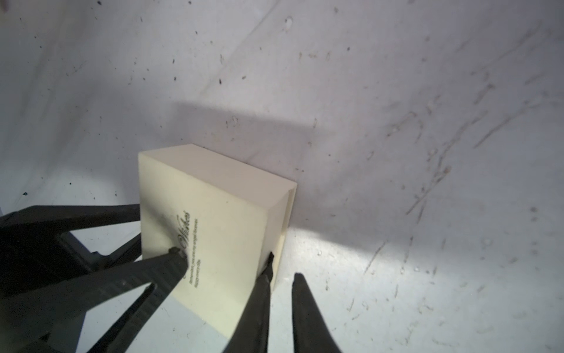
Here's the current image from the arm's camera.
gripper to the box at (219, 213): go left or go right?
Left.
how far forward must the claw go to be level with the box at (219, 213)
1.1 centimetres.
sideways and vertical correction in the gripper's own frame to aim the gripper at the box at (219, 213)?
Left: 2.8 centimetres / up: 3.2 centimetres.
